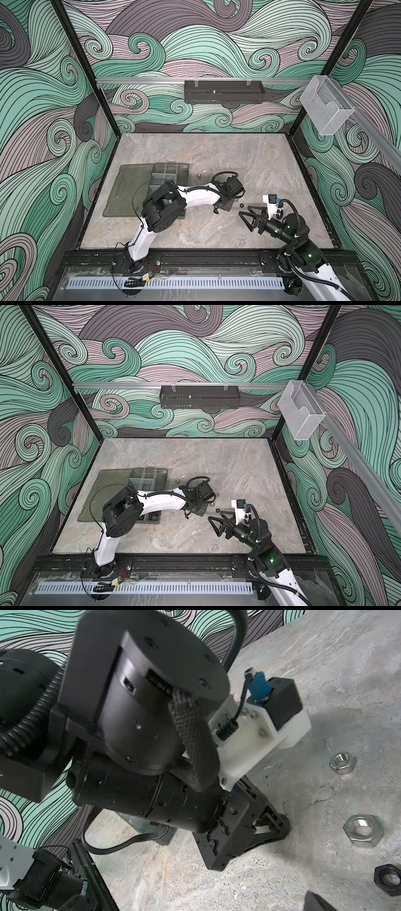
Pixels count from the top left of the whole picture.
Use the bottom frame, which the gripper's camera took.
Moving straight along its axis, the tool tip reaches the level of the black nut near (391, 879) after 5 centimetres.
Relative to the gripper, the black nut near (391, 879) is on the right.
